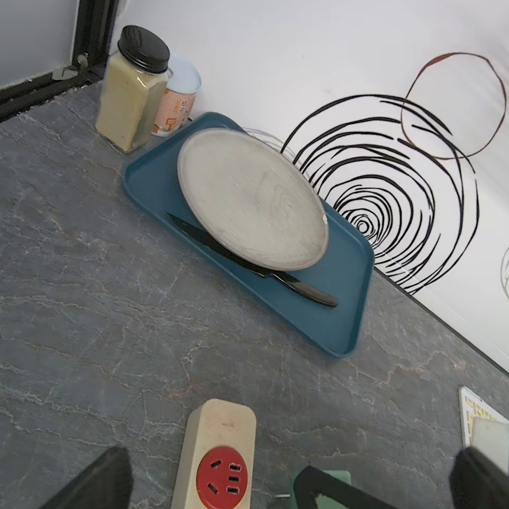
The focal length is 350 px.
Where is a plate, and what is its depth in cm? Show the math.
Location: (253, 201)
Endpoints: (190, 137), (315, 262)
Span in the image = sqrt((315 - 190)^2 + (262 - 137)^2) = 177 px
Physical span ≈ 19.9 cm
Distance from the camera = focal length * physical span / span in the image = 350 * 19.9 / 177 = 39.4 cm
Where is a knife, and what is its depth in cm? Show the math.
Location: (191, 230)
Endpoints: (172, 222), (334, 306)
Span in the image = sqrt((334 - 172)^2 + (306 - 222)^2) = 182 px
Physical span ≈ 20.4 cm
Distance from the camera = focal length * physical span / span in the image = 350 * 20.4 / 182 = 39.2 cm
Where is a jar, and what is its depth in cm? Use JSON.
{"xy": [135, 78], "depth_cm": 31.6}
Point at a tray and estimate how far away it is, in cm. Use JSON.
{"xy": [340, 275], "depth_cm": 46.5}
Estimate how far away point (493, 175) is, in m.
0.458
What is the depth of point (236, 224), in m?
0.393
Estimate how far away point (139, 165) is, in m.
0.364
